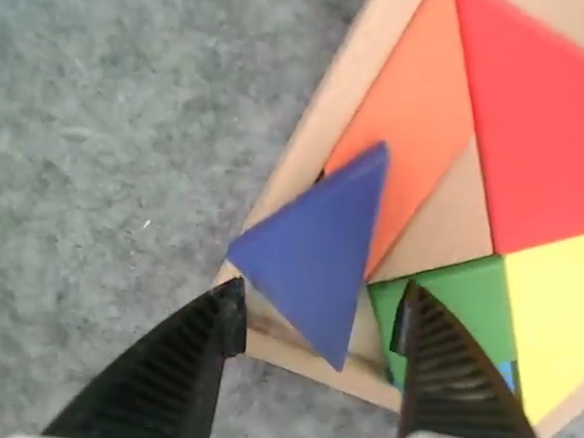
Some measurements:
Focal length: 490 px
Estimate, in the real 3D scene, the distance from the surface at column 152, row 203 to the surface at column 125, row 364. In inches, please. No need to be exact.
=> 2 in
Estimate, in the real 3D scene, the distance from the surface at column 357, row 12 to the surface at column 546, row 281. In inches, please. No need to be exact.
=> 3 in
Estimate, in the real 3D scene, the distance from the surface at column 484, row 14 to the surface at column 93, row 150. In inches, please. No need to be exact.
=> 4 in
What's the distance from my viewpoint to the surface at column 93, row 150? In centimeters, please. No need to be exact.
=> 12 cm
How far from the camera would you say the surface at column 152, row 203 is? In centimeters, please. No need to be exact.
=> 13 cm
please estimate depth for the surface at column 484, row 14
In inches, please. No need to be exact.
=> 4 in
